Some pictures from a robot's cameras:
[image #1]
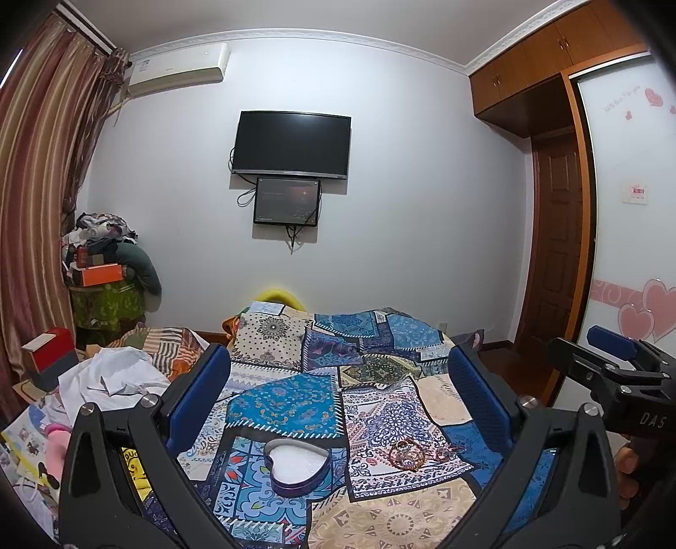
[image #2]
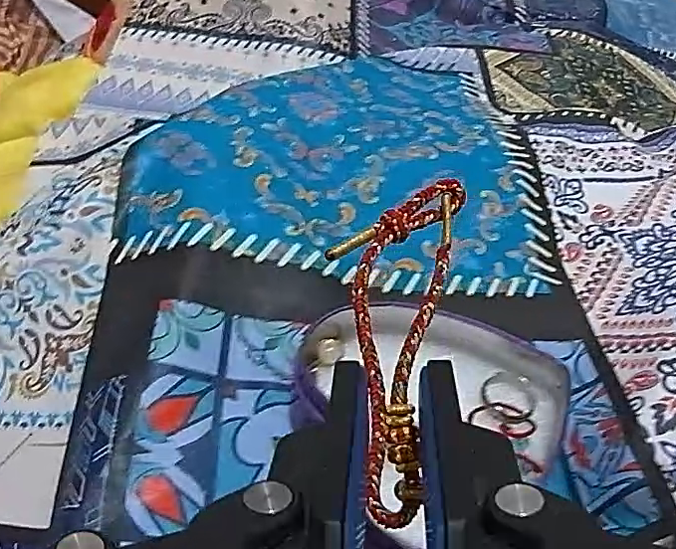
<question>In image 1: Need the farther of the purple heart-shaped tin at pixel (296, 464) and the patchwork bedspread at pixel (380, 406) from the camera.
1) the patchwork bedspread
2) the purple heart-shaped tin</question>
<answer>1) the patchwork bedspread</answer>
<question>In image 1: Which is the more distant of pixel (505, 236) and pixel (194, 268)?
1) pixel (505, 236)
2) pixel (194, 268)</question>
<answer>1) pixel (505, 236)</answer>
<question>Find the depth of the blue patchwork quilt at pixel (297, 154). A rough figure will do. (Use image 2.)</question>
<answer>1 foot.</answer>
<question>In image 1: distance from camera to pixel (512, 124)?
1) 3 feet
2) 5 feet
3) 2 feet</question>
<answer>2) 5 feet</answer>
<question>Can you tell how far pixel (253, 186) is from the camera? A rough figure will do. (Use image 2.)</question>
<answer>1 foot.</answer>
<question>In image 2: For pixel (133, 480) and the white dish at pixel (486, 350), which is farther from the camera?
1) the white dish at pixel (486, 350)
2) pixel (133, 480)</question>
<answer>1) the white dish at pixel (486, 350)</answer>
